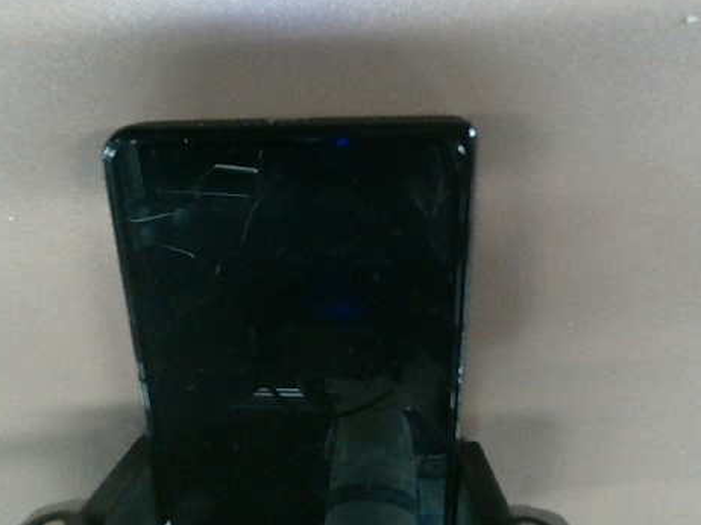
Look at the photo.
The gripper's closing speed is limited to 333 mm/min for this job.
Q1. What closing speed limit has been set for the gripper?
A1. The gripper's closing speed is limited to 333 mm/min.

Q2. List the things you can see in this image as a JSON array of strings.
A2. ["black glossy phone-like device", "black gripper fingers", "plain greyish-beige surface"]

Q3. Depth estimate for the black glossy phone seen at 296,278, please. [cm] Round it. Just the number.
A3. 12

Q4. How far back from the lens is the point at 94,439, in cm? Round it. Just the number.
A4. 15

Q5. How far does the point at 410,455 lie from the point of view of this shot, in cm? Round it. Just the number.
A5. 13

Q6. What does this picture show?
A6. A dark, glossy, phone-like slab with rounded corners is seen between two black gripper fingers against a plain greyish-beige surface.

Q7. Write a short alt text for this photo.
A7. Black shiny device with reflections on its face, seen between dark gripper fingers over a plain surface.

